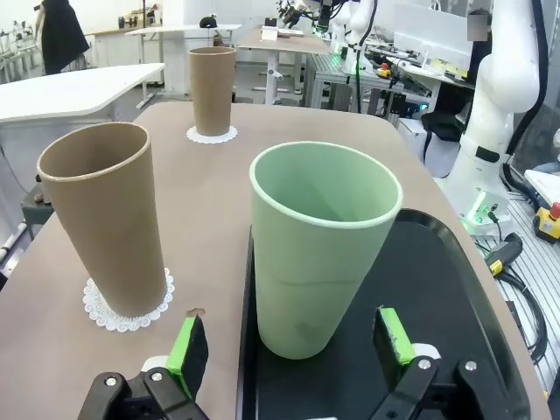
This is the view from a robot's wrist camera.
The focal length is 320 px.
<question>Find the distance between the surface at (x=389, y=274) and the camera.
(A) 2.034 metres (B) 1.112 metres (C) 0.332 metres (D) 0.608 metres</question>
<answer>(C)</answer>
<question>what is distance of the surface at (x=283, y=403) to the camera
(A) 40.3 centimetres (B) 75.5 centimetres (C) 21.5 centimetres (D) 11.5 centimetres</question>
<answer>(C)</answer>
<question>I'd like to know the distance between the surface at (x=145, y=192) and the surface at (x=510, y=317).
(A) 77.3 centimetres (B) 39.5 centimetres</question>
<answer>(B)</answer>
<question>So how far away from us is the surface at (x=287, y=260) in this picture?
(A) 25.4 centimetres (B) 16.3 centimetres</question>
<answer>(B)</answer>
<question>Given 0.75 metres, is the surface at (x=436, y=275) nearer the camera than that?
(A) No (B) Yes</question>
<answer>(B)</answer>
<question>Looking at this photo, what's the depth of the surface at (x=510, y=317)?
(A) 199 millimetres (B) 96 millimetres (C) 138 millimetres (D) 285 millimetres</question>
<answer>(D)</answer>
